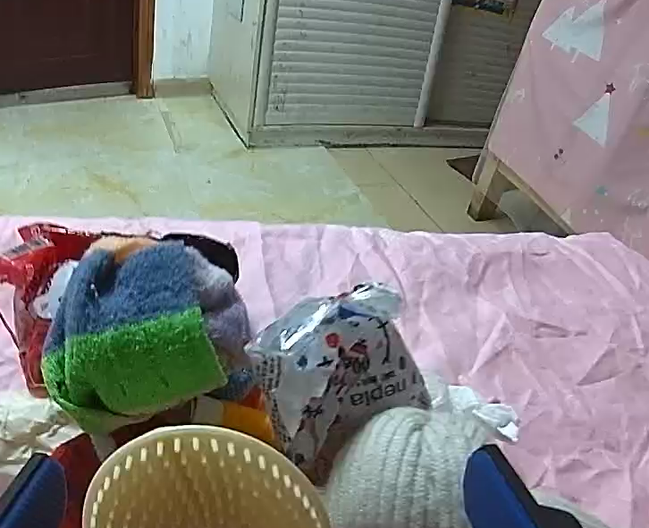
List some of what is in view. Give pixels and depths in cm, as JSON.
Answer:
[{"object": "pink tabletop", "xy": [571, 329], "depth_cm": 28.7}]

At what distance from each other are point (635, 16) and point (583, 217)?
62.0 centimetres

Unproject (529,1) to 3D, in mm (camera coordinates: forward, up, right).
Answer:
(2163, 1190, 948)

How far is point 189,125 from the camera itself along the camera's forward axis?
7.136ft

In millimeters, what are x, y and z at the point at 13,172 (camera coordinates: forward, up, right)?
(1707, 348, -1088)

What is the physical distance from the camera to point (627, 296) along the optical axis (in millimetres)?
317

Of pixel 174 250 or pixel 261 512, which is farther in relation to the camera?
pixel 174 250

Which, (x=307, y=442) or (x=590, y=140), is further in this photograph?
(x=590, y=140)

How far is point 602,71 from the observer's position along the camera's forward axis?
54.14 inches

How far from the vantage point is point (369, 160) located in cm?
216.3

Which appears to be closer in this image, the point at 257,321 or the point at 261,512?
the point at 261,512

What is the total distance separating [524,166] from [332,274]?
153.8 cm

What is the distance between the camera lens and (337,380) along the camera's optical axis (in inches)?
6.02

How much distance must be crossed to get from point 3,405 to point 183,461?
8.6 centimetres

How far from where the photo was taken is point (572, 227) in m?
1.512

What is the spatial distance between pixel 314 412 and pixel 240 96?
6.788ft

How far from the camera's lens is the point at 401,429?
0.469 ft

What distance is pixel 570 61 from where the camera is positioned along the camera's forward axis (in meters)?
1.463
